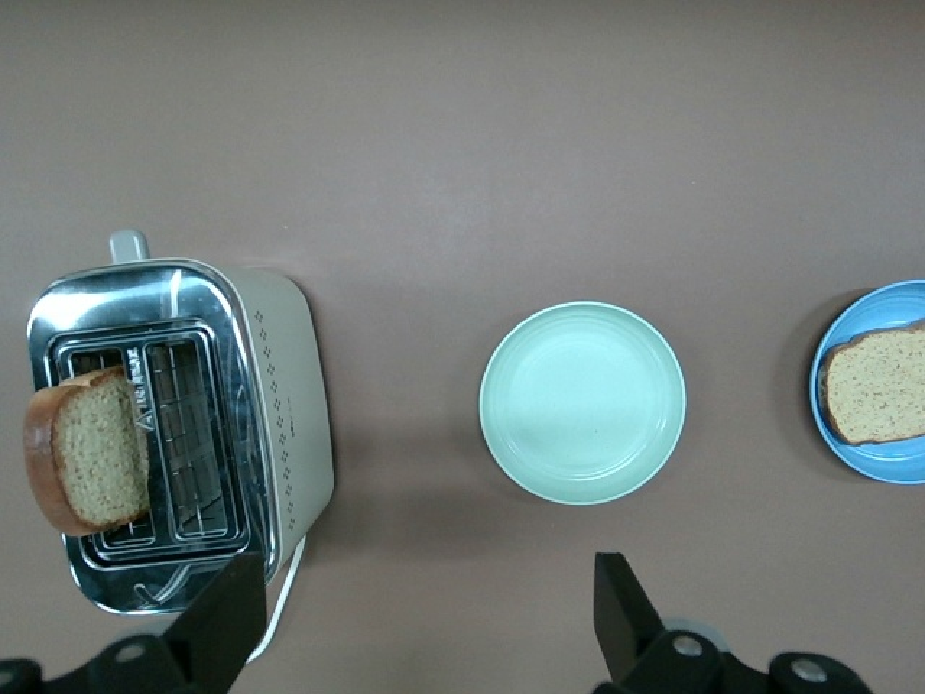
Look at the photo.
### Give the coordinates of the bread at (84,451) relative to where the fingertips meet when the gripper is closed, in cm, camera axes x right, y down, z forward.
(-23.5, 0.1, 19.2)

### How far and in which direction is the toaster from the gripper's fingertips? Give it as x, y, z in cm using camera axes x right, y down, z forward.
(-16.2, -6.7, 21.4)

